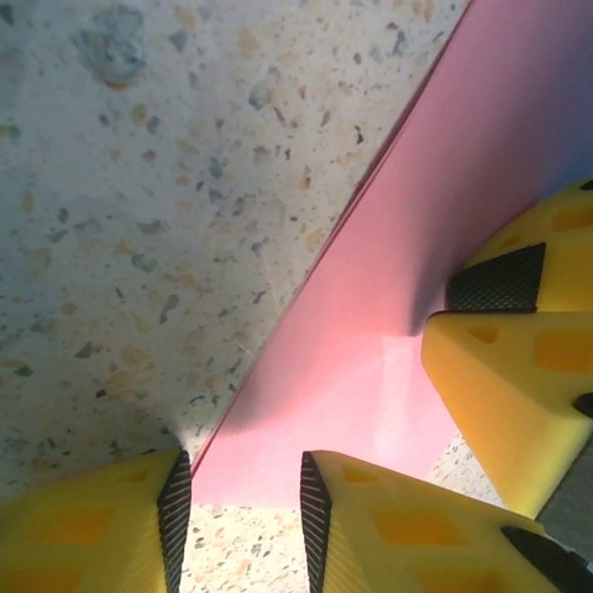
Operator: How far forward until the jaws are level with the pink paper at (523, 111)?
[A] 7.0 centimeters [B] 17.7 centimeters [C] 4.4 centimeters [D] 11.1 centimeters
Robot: C
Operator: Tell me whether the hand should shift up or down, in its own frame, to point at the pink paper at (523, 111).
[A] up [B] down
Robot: A
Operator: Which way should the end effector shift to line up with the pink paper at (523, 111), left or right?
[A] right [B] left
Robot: A
